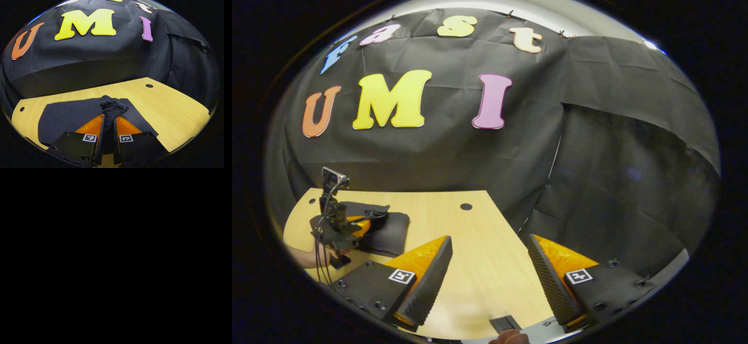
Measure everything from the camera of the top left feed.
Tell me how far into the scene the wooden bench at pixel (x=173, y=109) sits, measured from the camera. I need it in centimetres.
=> The camera is 23.5 cm from the wooden bench at pixel (x=173, y=109).
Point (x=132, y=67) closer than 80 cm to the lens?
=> Yes
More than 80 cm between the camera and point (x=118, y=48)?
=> No
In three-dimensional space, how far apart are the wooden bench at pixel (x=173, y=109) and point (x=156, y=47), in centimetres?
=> 58.7 cm or so.
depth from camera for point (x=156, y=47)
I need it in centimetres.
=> About 51.0 cm.
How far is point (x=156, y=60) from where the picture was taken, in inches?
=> That's 22.6 in.
